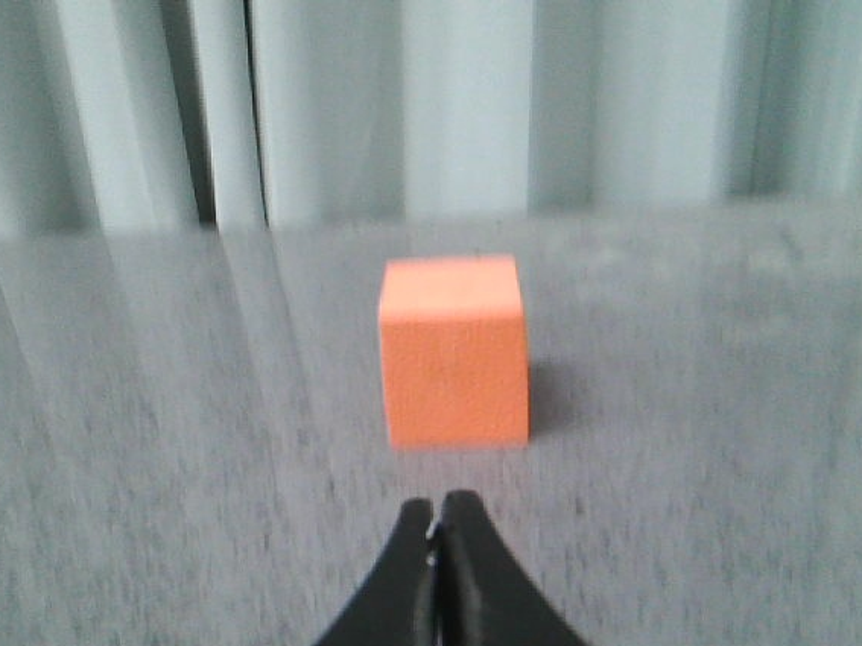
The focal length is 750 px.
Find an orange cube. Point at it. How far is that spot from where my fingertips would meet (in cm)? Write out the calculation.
Where the fingertips would meet: at (456, 552), depth ≈ 11.7 cm
Orange cube: at (450, 312), depth ≈ 29.6 cm
Ahead = object depth - fingertip depth = 29.6 - 11.7 = 17.9 cm
Right of the fingertips ≈ 0.2 cm
Down from the fingertips ≈ -4.6 cm
Total distance = sqrt(ahead^2 + right^2 + down^2) = sqrt(17.9^2 + 0.2^2 + (-4.6)^2) = 18.5 cm
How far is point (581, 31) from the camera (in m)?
0.603
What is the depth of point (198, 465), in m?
0.314
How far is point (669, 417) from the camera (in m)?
0.329
